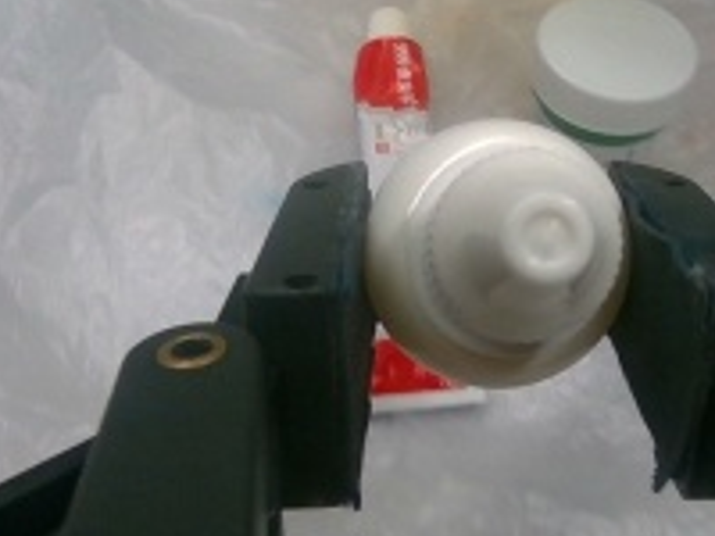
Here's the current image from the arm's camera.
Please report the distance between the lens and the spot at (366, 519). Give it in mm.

It's 176 millimeters away.

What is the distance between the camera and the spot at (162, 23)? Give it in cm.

26.0 centimeters, roughly.

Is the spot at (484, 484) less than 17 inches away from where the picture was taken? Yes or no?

Yes.

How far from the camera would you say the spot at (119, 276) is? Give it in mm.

It's 212 millimeters away.

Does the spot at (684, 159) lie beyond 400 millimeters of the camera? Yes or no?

No.

